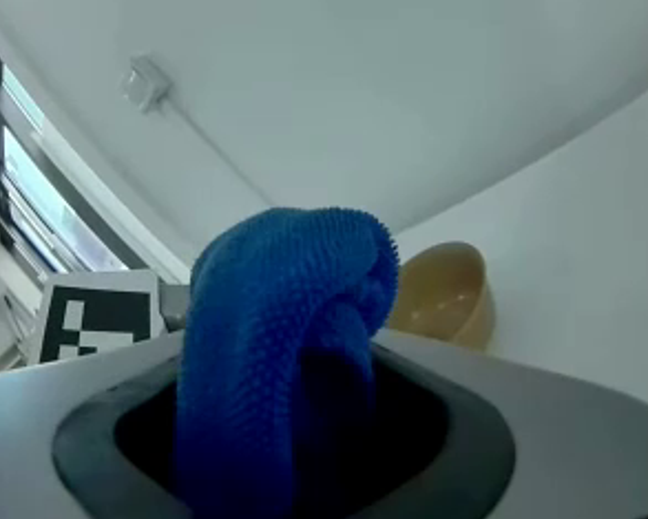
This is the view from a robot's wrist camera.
**Relative to the bowl seen at (x=443, y=294), how far back does the spot at (x=3, y=303) sit (inches)?**
136.5 in

**In terms of depth, which comes first from the camera: the spot at (x=472, y=213) or the spot at (x=71, y=294)?**
the spot at (x=71, y=294)

**How far is the spot at (x=472, y=213) to the bowl seen at (x=443, y=294) (inches)?**
5.1 in

